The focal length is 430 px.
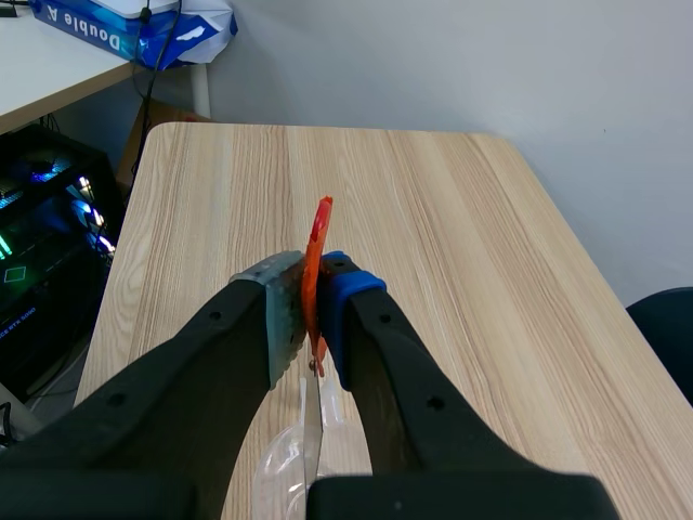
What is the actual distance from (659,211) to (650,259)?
0.100 metres

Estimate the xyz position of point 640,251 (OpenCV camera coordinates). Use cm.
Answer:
(51.4, -1.1, 74.8)

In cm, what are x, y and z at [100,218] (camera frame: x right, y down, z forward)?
(-65.3, -10.3, 108.5)

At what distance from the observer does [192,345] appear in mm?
77

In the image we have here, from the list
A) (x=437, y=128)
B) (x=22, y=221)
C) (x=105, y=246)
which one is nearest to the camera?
(x=437, y=128)

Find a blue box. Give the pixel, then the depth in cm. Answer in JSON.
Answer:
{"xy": [130, 27], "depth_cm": 69.5}

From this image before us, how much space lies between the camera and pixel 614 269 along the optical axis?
2.597 ft

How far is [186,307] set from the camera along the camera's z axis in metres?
0.434

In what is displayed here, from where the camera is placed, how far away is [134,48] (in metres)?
0.711

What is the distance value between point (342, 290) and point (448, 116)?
2.363ft

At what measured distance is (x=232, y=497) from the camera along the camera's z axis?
32.7 cm

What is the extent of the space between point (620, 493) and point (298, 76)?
0.801 metres

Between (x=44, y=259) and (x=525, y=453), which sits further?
(x=44, y=259)

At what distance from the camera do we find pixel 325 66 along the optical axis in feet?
2.582

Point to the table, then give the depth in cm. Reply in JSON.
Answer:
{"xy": [433, 249], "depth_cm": 53.6}

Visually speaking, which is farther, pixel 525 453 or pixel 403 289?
pixel 403 289

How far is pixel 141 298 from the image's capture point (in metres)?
0.433

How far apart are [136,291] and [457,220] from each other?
403mm

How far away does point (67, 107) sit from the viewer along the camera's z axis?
1099mm
